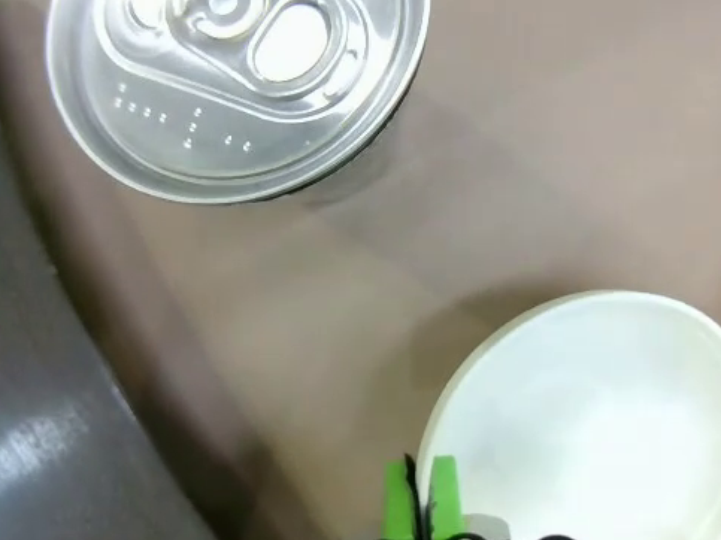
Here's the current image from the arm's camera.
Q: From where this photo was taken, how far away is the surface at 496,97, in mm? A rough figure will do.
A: Around 166 mm
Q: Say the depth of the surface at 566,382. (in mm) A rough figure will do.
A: Around 147 mm
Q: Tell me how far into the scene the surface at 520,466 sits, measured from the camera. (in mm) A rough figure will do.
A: Around 151 mm
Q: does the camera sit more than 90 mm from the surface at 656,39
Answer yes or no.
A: Yes
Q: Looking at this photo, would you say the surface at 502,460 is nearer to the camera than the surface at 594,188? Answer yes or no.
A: Yes
